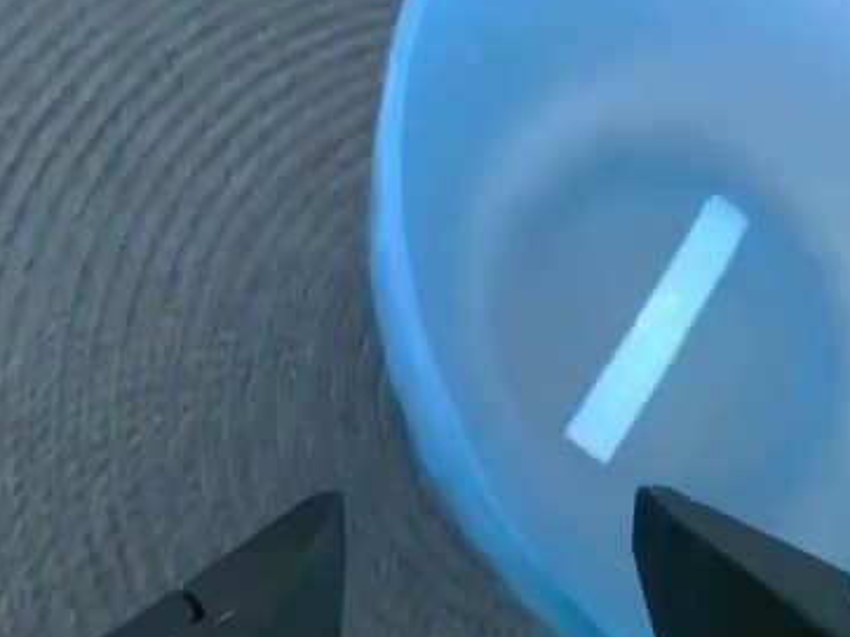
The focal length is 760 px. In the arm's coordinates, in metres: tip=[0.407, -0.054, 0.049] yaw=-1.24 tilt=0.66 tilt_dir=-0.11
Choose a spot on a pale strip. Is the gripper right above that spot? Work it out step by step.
Pale strip: pixel (665, 330)
Spot straight below the gripper: (394, 531)
Offset right in the image ≈ 0.064 m
Offset up in the image ≈ 0.047 m
Image right, in the arm's axes = (cos(yaw), sin(yaw)) = (cos(-1.24), sin(-1.24)) = (0.325, -0.946)
Image up, in the arm's axes = (-sin(yaw), cos(yaw)) = (0.946, 0.325)
Move = offset right * image right + offset up * image up = 0.064 * (0.325, -0.946) + 0.047 * (0.946, 0.325) = (0.065, -0.045) m
Goal = tip + move = (0.407, -0.054) + (0.065, -0.045) = (0.472, -0.099) m
Length of the move = sqrt(0.065^2 + (-0.045)^2) = 0.079 m
Lined up (within 0.02 m)? 0.079 >= 0.02, so no
